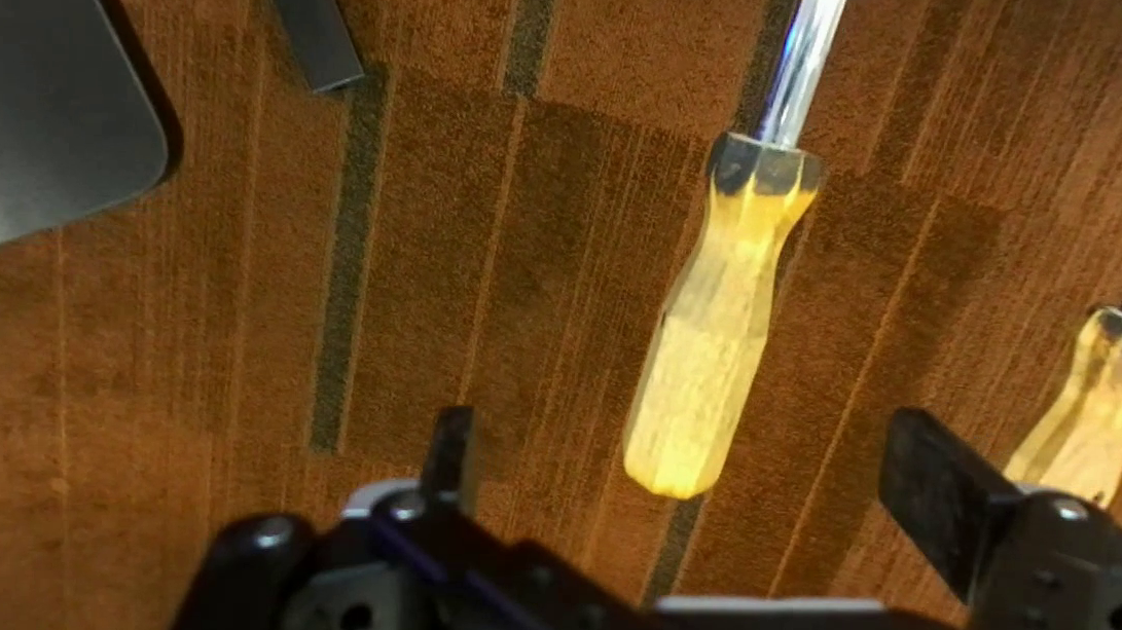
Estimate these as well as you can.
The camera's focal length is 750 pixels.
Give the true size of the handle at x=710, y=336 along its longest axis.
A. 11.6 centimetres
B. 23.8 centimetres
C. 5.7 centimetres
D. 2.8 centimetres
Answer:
A. 11.6 centimetres
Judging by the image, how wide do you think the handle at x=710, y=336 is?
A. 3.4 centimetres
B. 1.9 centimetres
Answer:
A. 3.4 centimetres
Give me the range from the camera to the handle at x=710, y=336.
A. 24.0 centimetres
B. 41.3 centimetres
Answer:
A. 24.0 centimetres
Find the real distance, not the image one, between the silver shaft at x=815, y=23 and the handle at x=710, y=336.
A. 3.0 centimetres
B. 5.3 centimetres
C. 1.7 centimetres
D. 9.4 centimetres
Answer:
D. 9.4 centimetres
